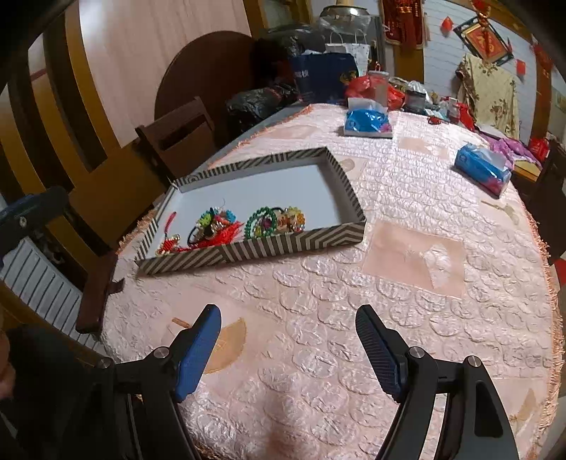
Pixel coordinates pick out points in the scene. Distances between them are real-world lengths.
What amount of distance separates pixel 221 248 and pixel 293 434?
0.715ft

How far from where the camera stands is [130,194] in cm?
65.8

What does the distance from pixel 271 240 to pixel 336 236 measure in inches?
3.08

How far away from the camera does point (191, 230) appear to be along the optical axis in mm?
344

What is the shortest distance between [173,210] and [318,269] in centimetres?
31.9

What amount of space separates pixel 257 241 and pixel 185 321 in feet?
0.430

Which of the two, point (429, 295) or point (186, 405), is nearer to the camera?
point (186, 405)

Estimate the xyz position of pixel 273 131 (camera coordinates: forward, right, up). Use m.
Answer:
(0.603, -0.035, 0.372)

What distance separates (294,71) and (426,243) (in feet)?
2.946

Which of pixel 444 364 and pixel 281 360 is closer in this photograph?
pixel 444 364

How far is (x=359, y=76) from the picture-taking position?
608 millimetres

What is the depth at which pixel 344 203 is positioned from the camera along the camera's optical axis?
0.312 metres

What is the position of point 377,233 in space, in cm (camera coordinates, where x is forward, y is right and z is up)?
(27.4, 12.5, 2.4)

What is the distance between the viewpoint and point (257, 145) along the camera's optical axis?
539 millimetres

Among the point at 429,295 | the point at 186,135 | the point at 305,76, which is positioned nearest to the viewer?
the point at 429,295

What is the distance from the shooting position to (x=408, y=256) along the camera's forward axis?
24.2 centimetres

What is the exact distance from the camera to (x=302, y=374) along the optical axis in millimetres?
180

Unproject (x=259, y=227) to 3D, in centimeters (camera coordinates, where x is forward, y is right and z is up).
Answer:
(30.3, -3.5, 3.3)

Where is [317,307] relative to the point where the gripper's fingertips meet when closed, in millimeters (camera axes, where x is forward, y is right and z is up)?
(94, 34, -23)

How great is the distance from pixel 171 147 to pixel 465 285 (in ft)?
3.256

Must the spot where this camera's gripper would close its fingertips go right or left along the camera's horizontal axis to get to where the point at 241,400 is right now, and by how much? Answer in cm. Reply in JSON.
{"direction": "left", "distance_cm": 4.2}

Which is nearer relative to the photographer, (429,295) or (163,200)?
(429,295)

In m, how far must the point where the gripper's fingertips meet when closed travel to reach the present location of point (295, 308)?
0.102

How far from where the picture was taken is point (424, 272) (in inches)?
8.73

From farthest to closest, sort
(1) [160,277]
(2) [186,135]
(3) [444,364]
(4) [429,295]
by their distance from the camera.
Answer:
(2) [186,135] > (1) [160,277] > (4) [429,295] > (3) [444,364]

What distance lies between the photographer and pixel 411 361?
6.6cm

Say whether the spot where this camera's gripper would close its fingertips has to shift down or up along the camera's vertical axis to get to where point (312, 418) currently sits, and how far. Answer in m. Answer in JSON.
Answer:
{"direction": "down", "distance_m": 0.111}
